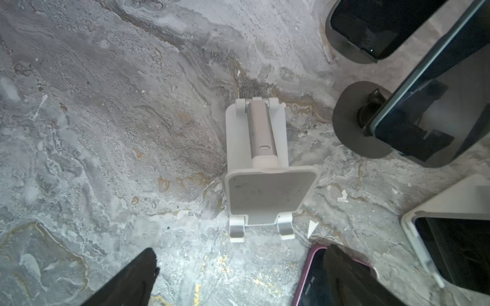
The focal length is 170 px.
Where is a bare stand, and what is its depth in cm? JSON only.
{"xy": [256, 169], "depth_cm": 11.0}
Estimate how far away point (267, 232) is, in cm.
18.8
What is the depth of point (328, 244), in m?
0.189
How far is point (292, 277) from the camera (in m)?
0.184
